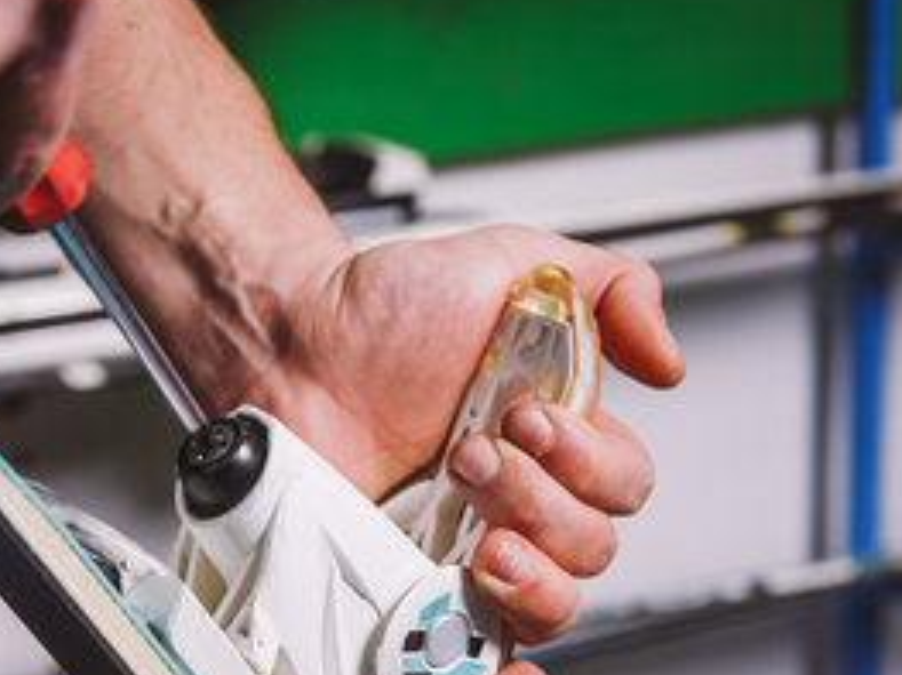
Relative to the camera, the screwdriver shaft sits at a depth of 63 cm.
